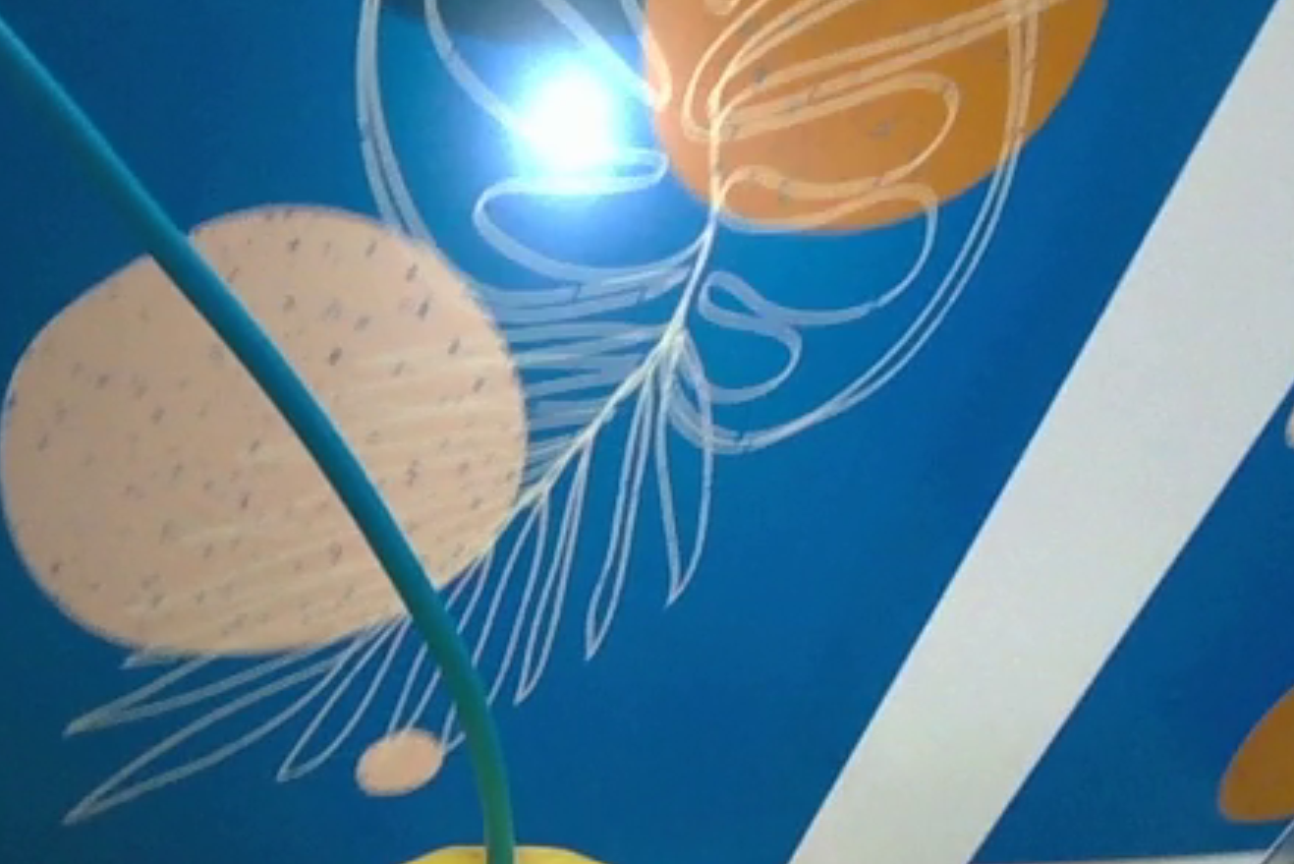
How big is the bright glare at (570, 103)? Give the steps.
Actual size: about 3.0 cm
Edge pixels: (570, 66), (570, 169)
Apparent size = 169 - 66 = 103 px
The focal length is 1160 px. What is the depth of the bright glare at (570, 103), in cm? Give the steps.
Depth = focal length * actual size / apparent size = 1160 * 3.0 / 103 = 33.8 cm
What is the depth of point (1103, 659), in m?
0.571
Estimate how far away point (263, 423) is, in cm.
37.2
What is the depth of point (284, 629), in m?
0.421
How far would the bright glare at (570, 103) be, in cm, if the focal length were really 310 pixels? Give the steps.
Depth = focal length * actual size / apparent size = 310 * 3.0 / 103 = 9.0 cm
